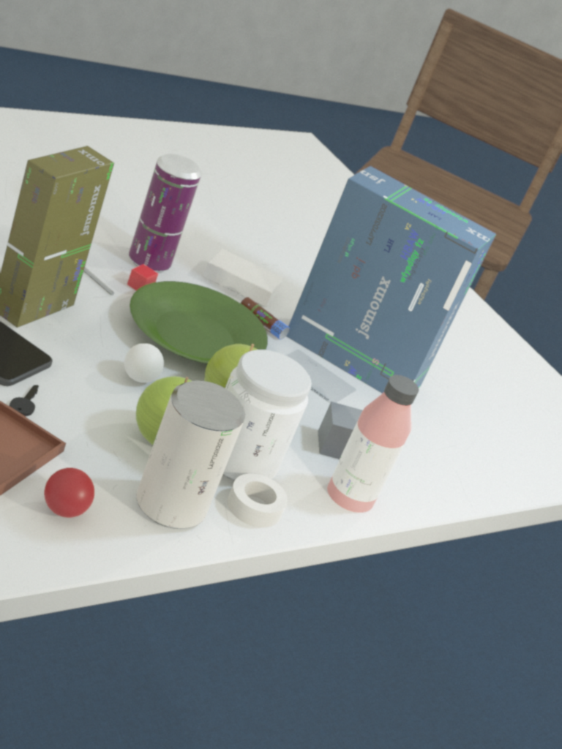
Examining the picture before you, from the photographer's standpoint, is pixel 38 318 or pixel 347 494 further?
pixel 38 318

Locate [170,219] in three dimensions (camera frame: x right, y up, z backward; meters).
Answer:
(-0.126, 0.177, -1.366)

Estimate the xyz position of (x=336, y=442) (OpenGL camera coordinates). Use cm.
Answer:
(5.6, -7.0, -121.4)

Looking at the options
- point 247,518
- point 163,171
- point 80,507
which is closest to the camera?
point 80,507

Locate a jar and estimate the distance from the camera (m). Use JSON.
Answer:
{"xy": [267, 411], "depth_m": 1.088}

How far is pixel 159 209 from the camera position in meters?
1.359

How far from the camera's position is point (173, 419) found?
1.001 m

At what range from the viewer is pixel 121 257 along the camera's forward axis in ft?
4.633

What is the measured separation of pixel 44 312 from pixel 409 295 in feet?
1.285

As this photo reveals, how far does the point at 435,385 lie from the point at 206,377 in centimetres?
32.9

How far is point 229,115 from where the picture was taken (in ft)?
13.959

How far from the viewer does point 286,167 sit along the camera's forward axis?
5.896ft

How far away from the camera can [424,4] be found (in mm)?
4630

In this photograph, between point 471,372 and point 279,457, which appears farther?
point 471,372

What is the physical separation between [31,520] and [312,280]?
1.572 feet

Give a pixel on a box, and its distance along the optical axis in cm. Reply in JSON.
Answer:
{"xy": [387, 281], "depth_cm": 130.4}

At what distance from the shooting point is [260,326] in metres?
1.349

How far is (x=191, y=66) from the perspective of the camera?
173.44 inches

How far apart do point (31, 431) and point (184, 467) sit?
17.0 centimetres
